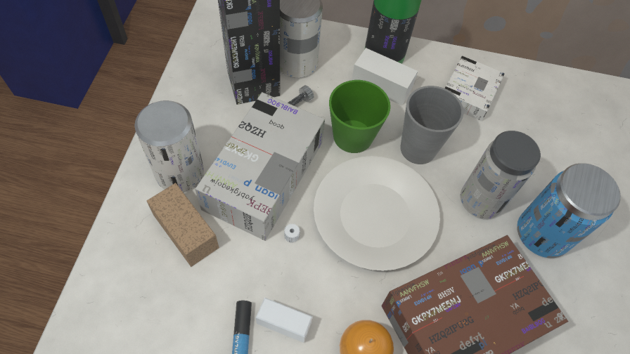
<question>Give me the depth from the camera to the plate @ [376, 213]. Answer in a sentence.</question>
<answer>In camera coordinates, the plate @ [376, 213] has a depth of 71.6 centimeters.</answer>
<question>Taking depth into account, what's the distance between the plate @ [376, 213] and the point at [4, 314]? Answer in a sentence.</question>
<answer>Between the plate @ [376, 213] and the point at [4, 314], the distance is 122.8 centimeters.</answer>
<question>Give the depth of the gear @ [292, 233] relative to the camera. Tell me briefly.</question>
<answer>The camera is separated from the gear @ [292, 233] by 68.1 centimeters.</answer>
